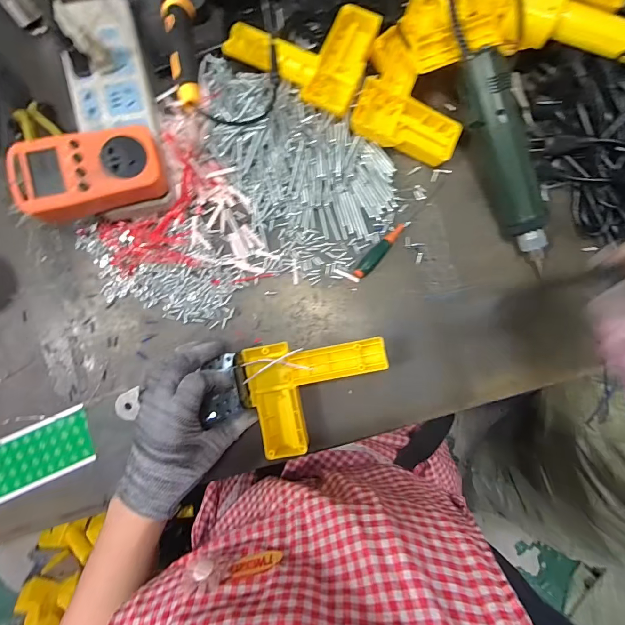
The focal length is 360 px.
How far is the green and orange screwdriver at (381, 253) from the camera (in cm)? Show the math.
Edge pixels: (403, 223), (356, 278)
True span across the view ~ 8.0 cm
Span in the image = sqrt((403 - 356)**2 + (278 - 223)**2) = 72 px
Depth = focal length * true span / span in the image = 360 * 8.0 / 72 = 40.0 cm
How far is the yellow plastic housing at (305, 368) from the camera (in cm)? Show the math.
Edge pixels: (239, 366), (389, 366)
True span across the view ~ 15.9 cm
Span in the image = 389 - 239 = 150 px
Depth = focal length * true span / span in the image = 360 * 15.9 / 150 = 38.2 cm
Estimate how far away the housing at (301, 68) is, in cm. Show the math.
Edge pixels: (233, 25), (358, 89)
True span across the view ~ 15.3 cm
Span in the image = sqrt((358 - 233)**2 + (89 - 25)**2) = 140 px
Depth = focal length * true span / span in the image = 360 * 15.3 / 140 = 39.3 cm
